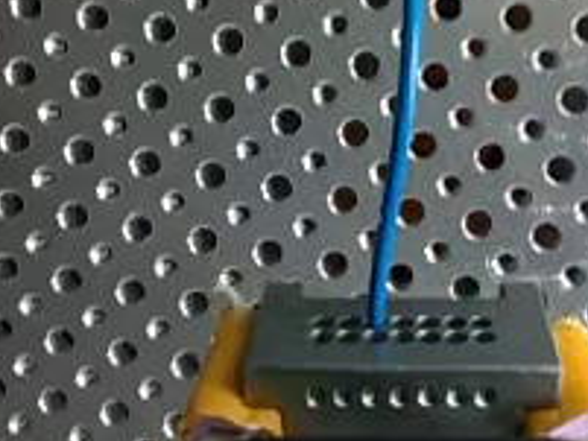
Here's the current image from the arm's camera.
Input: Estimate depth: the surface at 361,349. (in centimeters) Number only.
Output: 11.9
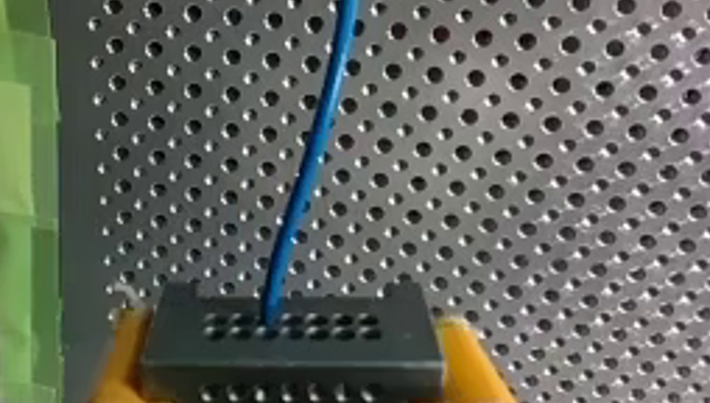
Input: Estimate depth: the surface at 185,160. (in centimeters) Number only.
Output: 44.8
